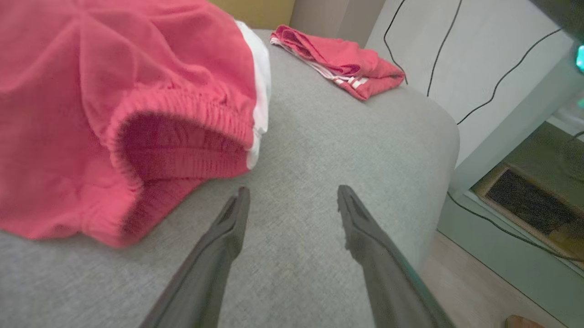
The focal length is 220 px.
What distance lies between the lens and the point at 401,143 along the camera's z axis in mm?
283

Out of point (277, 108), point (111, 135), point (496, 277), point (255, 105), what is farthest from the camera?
point (496, 277)

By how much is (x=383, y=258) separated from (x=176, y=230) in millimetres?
100

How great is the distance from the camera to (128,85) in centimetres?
8.9

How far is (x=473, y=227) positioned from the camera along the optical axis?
627 millimetres

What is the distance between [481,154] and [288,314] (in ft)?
2.579

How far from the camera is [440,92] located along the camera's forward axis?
0.749 meters

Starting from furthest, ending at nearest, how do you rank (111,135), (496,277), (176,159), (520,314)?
(496,277), (520,314), (176,159), (111,135)

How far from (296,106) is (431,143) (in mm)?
225

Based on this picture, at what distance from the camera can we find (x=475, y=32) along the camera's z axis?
2.074ft

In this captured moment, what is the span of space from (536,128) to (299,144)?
0.606 m

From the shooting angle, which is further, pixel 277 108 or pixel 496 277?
pixel 496 277

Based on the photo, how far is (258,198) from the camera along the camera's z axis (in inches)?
5.75

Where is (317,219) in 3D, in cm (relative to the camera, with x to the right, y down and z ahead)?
(1.8, 3.2, 15.6)

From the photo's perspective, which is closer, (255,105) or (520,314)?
(255,105)

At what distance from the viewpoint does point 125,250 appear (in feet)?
0.331

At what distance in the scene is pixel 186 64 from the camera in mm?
117

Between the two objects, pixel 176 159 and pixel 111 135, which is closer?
pixel 111 135

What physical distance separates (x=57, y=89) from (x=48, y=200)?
0.146 feet

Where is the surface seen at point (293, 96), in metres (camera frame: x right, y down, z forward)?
(0.001, -0.087, 0.250)

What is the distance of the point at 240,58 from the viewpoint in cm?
12.7

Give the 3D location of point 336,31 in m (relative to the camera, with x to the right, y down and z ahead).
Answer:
(0.132, -0.429, 0.659)

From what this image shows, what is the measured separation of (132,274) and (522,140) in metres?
0.734
